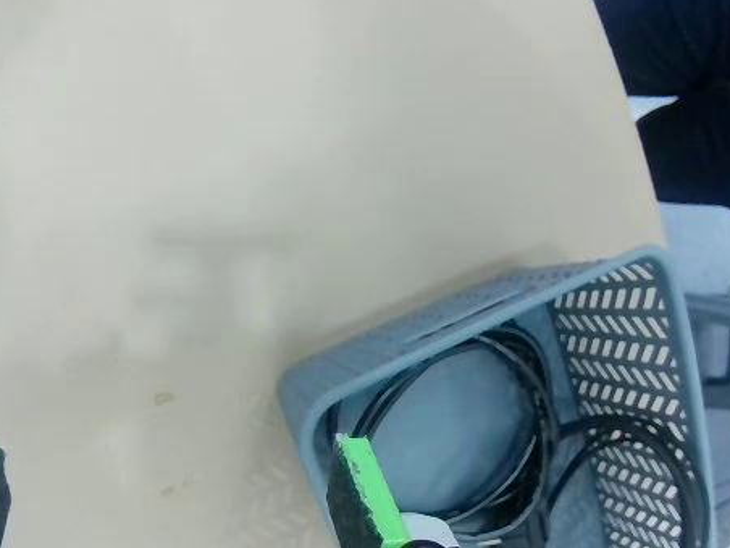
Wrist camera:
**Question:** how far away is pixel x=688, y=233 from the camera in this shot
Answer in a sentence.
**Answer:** That's 124.8 centimetres.

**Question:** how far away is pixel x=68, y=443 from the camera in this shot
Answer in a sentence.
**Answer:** That's 32.0 centimetres.

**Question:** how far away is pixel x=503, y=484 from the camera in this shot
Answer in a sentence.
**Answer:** That's 39.2 centimetres.

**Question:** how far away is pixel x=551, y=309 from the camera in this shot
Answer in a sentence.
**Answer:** That's 39.8 centimetres.

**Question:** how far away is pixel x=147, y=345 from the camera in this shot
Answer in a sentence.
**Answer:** That's 33.2 centimetres.

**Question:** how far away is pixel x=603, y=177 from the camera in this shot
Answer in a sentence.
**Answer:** That's 40.0 centimetres.

